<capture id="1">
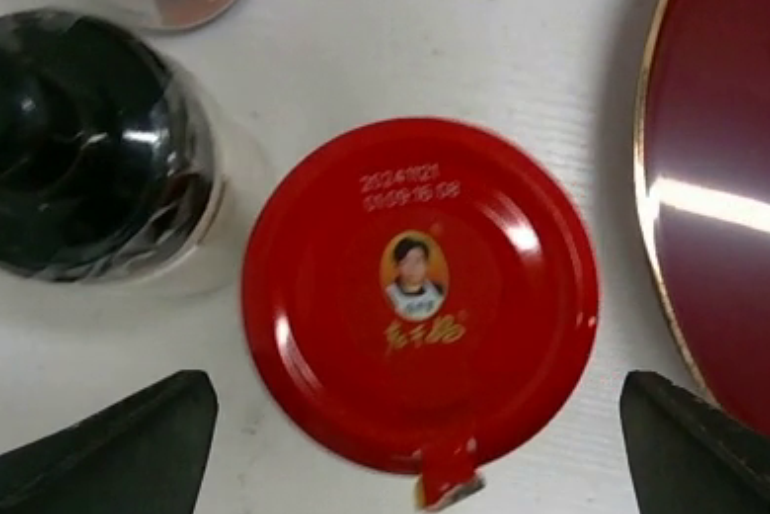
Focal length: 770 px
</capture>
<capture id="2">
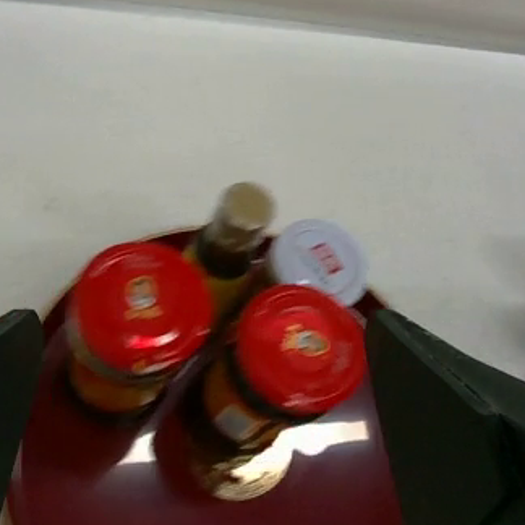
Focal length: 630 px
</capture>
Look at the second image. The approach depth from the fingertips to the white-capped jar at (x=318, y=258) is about 6 in.
